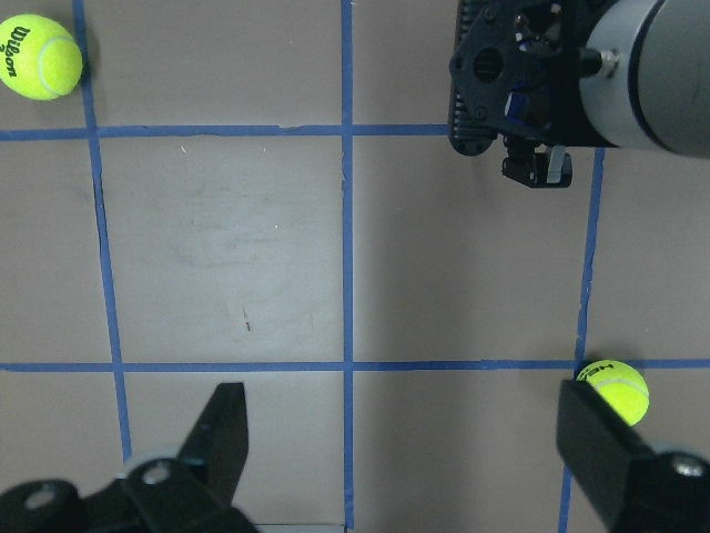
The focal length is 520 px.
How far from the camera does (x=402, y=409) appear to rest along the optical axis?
550mm

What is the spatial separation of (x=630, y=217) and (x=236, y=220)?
384 millimetres

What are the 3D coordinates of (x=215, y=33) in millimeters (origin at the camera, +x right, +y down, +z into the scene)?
(-133, -208, 466)

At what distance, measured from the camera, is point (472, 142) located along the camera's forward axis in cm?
27.8

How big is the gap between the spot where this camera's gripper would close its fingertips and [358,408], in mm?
407

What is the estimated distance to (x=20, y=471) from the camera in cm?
56.6

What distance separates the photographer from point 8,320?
0.53 m

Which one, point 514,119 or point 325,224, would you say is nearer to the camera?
point 514,119

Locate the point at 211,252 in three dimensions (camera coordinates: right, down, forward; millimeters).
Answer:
(-151, -12, 512)

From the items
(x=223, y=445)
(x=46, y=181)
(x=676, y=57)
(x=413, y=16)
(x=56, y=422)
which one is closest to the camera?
(x=223, y=445)

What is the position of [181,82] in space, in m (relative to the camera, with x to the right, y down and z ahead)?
(-0.168, -0.167, 0.475)

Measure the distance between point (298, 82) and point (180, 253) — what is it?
0.20 metres

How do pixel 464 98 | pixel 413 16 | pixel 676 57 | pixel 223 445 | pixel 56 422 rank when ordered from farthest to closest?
pixel 56 422, pixel 413 16, pixel 464 98, pixel 676 57, pixel 223 445

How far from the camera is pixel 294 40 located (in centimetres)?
46.8

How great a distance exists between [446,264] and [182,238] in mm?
261

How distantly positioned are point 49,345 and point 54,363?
0.066 ft

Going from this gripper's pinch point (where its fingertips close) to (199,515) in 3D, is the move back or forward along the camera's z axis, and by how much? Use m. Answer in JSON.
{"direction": "back", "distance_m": 0.078}

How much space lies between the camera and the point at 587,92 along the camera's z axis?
22.4 centimetres

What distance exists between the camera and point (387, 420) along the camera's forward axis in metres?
0.55

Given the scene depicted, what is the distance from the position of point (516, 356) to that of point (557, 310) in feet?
0.21

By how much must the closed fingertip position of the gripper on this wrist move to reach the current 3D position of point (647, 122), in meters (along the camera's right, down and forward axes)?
(0.093, -0.091, 0.031)

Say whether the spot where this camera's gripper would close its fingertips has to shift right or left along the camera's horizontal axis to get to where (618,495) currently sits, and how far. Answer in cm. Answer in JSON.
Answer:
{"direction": "right", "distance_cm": 4.2}

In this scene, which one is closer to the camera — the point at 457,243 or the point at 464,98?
the point at 464,98

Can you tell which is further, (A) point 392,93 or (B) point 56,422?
(B) point 56,422

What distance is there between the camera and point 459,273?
51.7cm

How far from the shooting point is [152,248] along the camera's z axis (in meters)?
0.51

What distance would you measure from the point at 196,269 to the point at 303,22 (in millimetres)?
253
